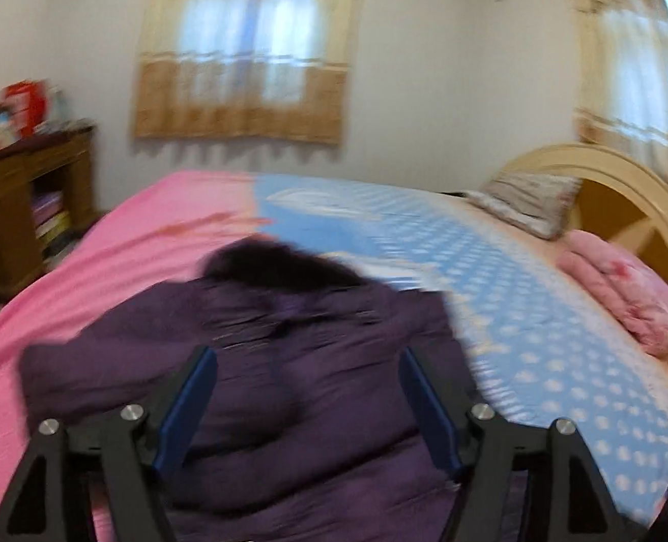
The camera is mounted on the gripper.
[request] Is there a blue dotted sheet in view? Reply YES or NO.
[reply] YES.
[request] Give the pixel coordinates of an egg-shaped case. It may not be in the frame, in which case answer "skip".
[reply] skip
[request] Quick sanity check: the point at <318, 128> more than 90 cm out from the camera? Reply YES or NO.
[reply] YES.
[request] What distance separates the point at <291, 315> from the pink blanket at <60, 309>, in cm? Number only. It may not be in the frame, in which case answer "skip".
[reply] 33.0
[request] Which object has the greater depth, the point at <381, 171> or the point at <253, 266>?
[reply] point at <381, 171>
